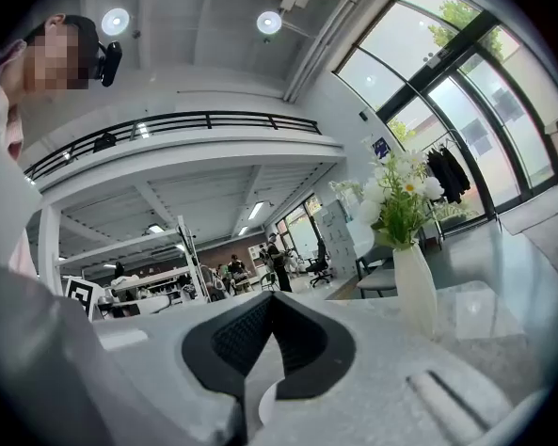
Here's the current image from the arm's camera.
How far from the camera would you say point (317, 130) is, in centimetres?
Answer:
325.2 cm.
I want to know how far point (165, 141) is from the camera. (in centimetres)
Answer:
136.3 cm.
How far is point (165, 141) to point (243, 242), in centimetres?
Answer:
412.5 cm.
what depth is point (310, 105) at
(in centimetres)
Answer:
325.7 cm.
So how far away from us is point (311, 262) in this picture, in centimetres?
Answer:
446.6 cm.
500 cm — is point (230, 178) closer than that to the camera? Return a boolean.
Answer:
True
